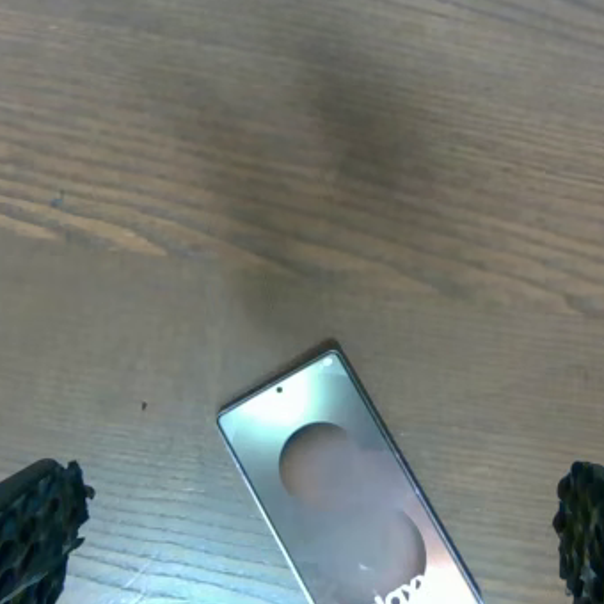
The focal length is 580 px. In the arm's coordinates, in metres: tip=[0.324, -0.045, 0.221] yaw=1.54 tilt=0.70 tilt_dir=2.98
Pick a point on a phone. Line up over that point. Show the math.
Phone: at (366, 548)
Where the gripper would land: (272, 452)
Gap right in the picture ≈ 0.052 m
Gap up in the picture ≈ -0.050 m
Picture right, in the arm's axes = (cos(yaw), sin(yaw)) = (cos(1.54), sin(1.54)) = (0.031, 1.000)
Picture up, in the arm's axes = (-sin(yaw), cos(yaw)) = (-1.000, 0.031)
Move = gap right × picture right + gap up × picture up = 0.052 × (0.031, 1.000) + (-0.050) × (-1.000, 0.031) = (0.052, 0.050) m
Goal = tip + move = (0.324, -0.045) + (0.052, 0.050) = (0.376, 0.005) m
Length of the move = √(0.052² + 0.050²) = 0.072 m
Lined up before moving (within 0.02 m)? 0.072 ≥ 0.02, so no
